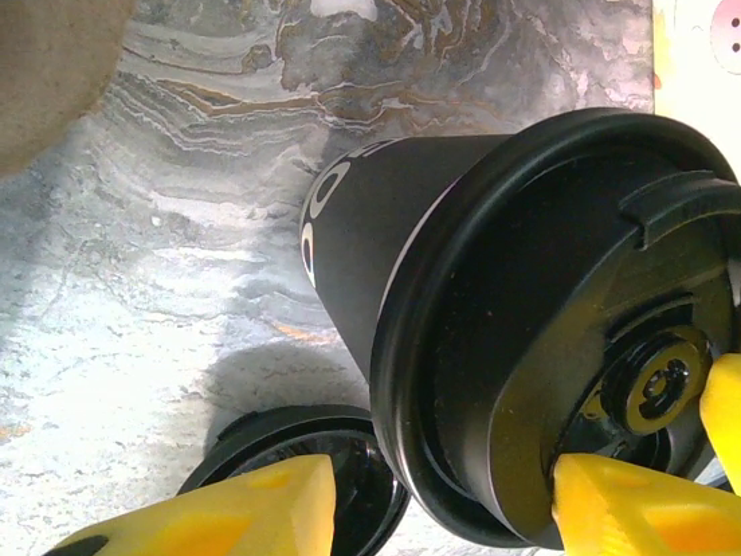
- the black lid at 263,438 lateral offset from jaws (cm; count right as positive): -5.6
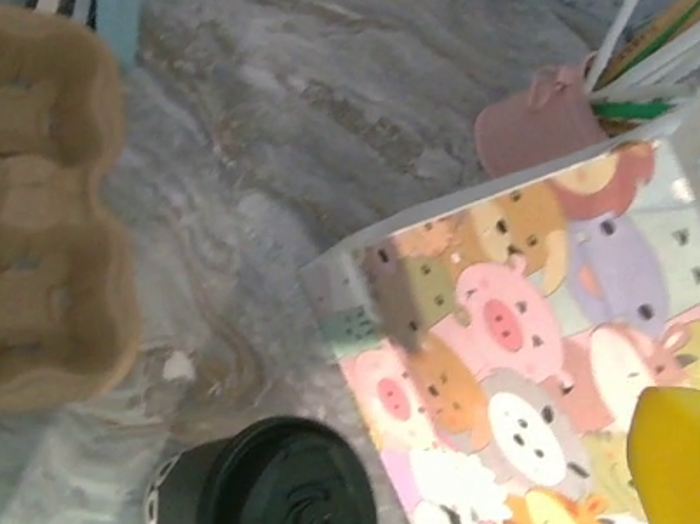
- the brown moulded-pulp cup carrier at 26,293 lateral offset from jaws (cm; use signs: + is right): -13.8
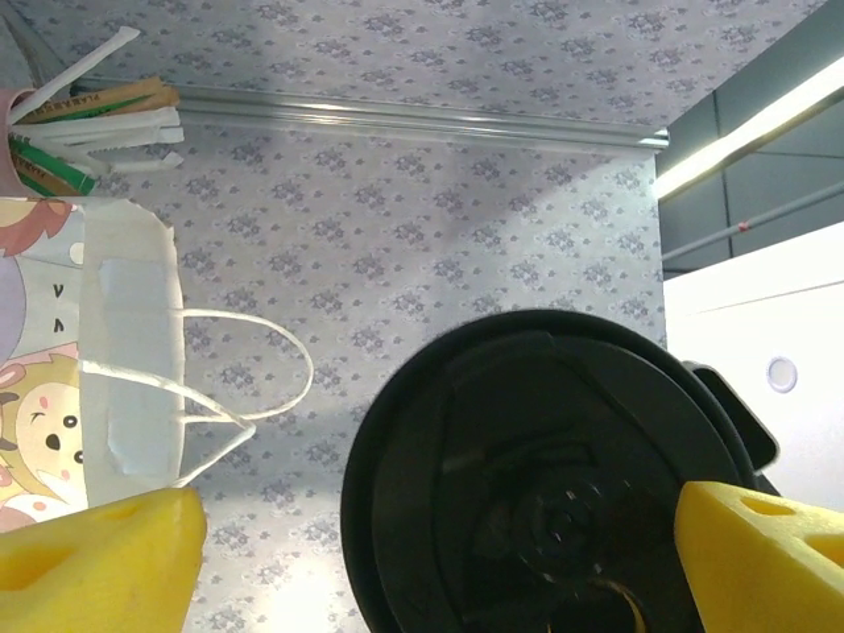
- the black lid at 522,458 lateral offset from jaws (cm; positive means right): 1.7
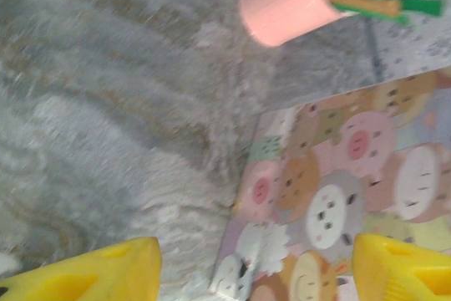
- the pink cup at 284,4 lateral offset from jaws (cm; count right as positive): 3.3
